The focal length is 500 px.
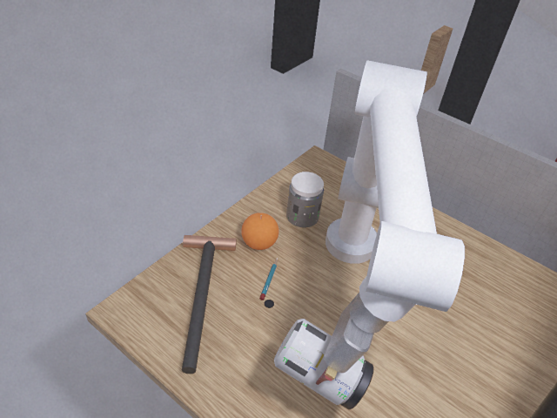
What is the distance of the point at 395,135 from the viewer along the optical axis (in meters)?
0.684

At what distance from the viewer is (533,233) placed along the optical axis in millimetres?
1170

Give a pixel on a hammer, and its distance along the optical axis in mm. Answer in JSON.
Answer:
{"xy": [201, 293], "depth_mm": 963}

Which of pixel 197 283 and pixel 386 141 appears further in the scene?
pixel 197 283

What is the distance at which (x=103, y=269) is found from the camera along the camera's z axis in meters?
1.844

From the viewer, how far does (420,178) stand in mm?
639

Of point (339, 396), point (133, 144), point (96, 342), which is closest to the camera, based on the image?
point (339, 396)

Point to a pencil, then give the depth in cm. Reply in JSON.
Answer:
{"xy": [268, 280], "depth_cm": 101.6}

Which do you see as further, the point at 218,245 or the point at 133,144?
the point at 133,144

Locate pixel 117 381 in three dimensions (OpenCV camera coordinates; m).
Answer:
(-0.491, 0.528, 1.539)

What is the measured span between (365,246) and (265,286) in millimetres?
232

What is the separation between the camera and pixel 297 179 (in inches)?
43.09

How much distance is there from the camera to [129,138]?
95.25 inches

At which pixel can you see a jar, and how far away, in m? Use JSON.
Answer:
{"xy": [305, 199], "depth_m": 1.079}

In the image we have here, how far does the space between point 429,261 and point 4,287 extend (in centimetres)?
166.1

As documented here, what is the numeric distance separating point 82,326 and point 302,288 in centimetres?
97.9

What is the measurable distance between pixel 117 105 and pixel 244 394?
210.7 cm

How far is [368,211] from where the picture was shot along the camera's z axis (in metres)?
1.001

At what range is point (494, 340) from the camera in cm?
96.3

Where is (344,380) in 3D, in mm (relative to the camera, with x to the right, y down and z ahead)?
(92, 241, 707)
